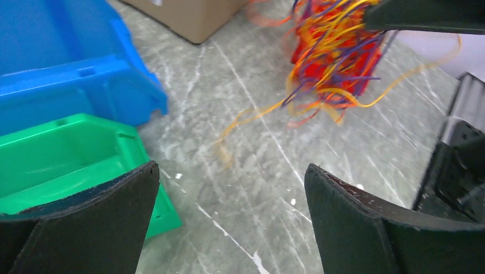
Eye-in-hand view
To back off from the blue bin at x=75, y=71, should the gripper slide right or left? Answer: Right.
In this wrist photo, which way must the green bin at x=64, y=155 be shifted sideways to sit at the horizontal centre? Answer: Right.
The green bin at x=64, y=155 remains still. In the picture, must the blue bin at x=75, y=71 travel down or up to get to it? Answer: Down.
